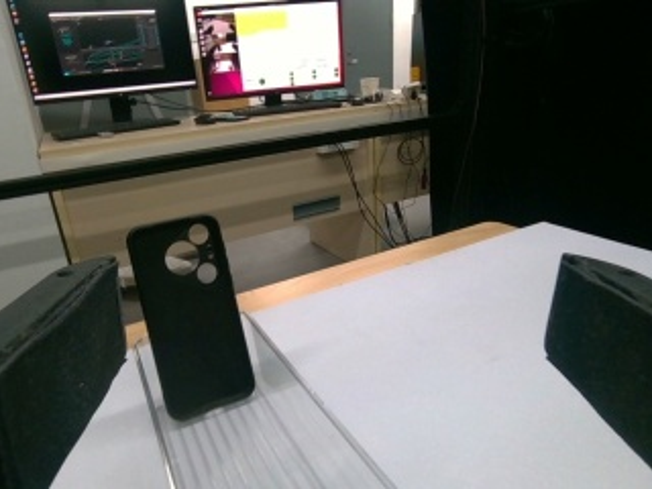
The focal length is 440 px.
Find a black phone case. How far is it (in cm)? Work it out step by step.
Pixel: (178, 341)
Edge pixels: (170, 222), (213, 408)
Size in pixels = √((213 − 170)² + (408 − 222)²) = 191 px
Physical size ≈ 16.5 cm
Depth = focal length × physical size ÷ size in pixels = 440 × 16.5 ÷ 191 = 38.0 cm
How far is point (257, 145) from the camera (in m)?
1.233
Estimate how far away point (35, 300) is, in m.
0.072
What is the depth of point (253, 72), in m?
1.827
